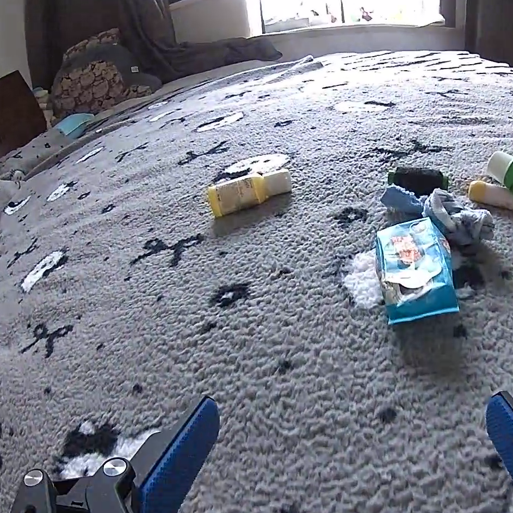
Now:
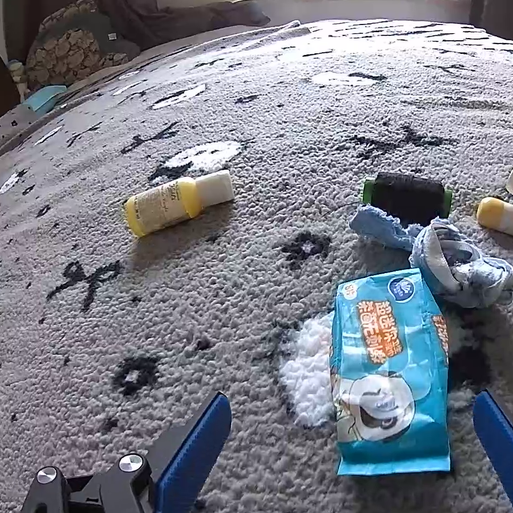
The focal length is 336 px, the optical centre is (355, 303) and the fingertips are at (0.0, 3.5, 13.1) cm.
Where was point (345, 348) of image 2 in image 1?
[386, 259]
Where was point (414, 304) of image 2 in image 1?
[427, 233]
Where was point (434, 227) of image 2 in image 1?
[437, 193]
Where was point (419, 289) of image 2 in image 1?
[429, 226]
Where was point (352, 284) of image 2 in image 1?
[386, 229]
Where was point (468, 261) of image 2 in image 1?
[460, 211]
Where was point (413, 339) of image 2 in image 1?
[428, 249]
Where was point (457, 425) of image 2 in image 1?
[463, 306]
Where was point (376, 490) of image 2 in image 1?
[412, 342]
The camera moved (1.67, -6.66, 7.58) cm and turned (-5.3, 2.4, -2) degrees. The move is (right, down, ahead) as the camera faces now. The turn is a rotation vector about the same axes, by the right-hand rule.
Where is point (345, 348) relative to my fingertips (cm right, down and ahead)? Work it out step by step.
In image 1: (386, 259)
Lens distortion: small
Corrected for the turn = (386, 259) rotated by (5.3, -2.4, 2) degrees = (374, 228)
Parallax in y = 228 - 348 = -120 px
Pixels from centre = 228 - 303 = -75 px
Depth = (focal length × move down - pixels from centre × move ahead) / parallax = (336 × (-6.66) - (-75) × 7.58) / (-120) = (-2237.76 - (-568.5)) / (-120) = -1669.26 / (-120) = 13.9 cm
Right of the camera = (x - centre x) × depth / focal length = (345 - 355) × 13.9 / 336 = -0.4 cm
Down from the camera = (y - centre y) × depth / focal length = (348 - 303) × 13.9 / 336 = 1.9 cm
From the fingertips = (right, down, depth) - fingertips = (-0.4, 1.9, 13.9) - (0.0, 3.5, 13.1) = (-0.4, -1.6, 0.8) cm
Is that point where the fingertips would close? maybe
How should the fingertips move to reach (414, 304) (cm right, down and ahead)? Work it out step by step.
In image 1: (427, 233)
Lens distortion: small
Corrected for the turn = (427, 233) rotated by (5.3, -2.4, 2) degrees = (417, 203)
Parallax in y = 203 - 304 = -101 px
Pixels from centre = 203 - 303 = -100 px
Depth = (focal length × move down - pixels from centre × move ahead) / parallax = (336 × (-6.66) - (-100) × 7.58) / (-101) = (-2237.76 - (-758)) / (-101) = -1479.76 / (-101) = 14.7 cm
Right of the camera = (x - centre x) × depth / focal length = (414 - 355) × 14.7 / 336 = 2.6 cm
Down from the camera = (y - centre y) × depth / focal length = (304 - 303) × 14.7 / 336 = 0.0 cm
From the fingertips = (right, down, depth) - fingertips = (2.6, 0.0, 14.7) - (0.0, 3.5, 13.1) = (2.6, -3.5, 1.6) cm
Is that point where the fingertips would close? no
